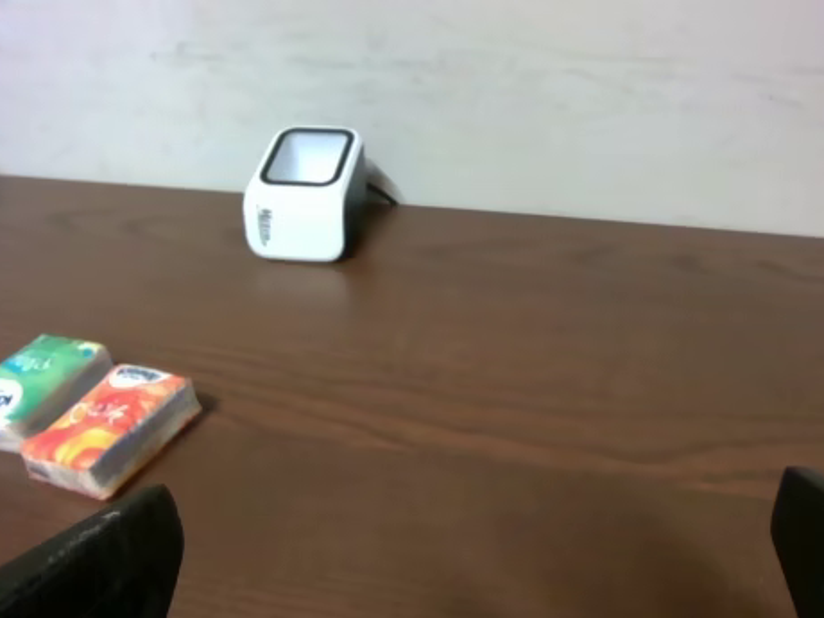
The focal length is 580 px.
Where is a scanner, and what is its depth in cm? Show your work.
Location: (309, 194)
Endpoints: (244, 194), (364, 194)
Size in the image = 364 - 244 = 120 px
Physical size ≈ 10.1 cm
Distance from the camera = focal length · physical size / size in the image = 580 · 10.1 / 120 = 48.8 cm
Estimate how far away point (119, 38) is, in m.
0.57
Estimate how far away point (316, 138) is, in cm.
52.6
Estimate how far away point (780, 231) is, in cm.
56.3
